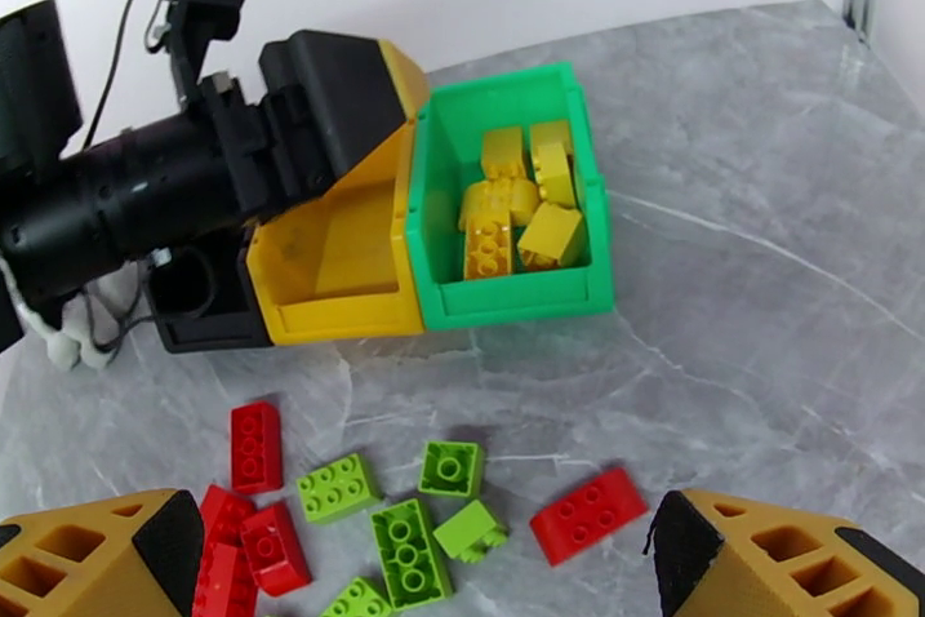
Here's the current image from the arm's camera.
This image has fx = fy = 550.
Operator: Which half, bottom or top, does the black plastic bin seen at [196, 325] occupy after the frame is given a three-quarter turn anticlockwise?
Robot: top
Operator: If something struck the black plastic bin seen at [196, 325] on its right as seen in the photo, would the black plastic bin seen at [196, 325] move toward the middle or the edge of the frame?
Robot: the edge
